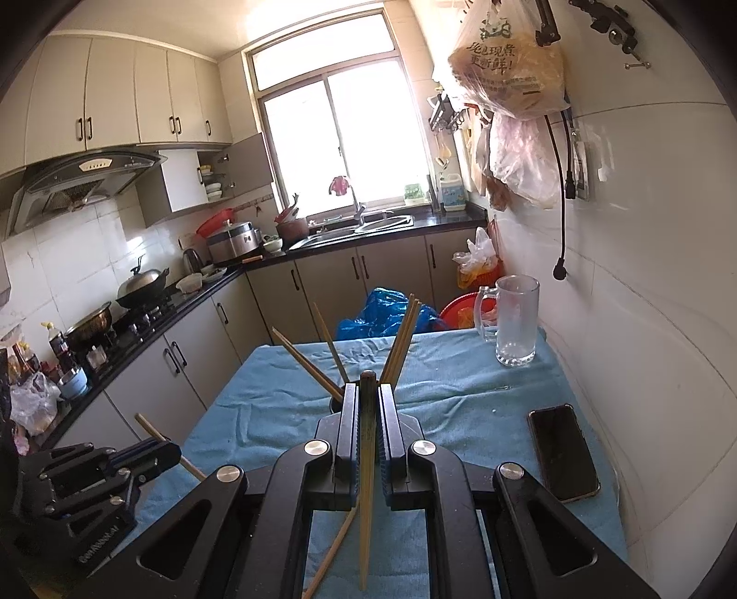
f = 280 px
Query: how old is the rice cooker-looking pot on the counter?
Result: can't tell from the photo
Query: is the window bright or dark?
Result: very bright, washed out
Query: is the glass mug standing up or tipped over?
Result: it's standing upright on the table.
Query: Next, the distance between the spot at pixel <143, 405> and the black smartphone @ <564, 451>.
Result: 129 centimeters
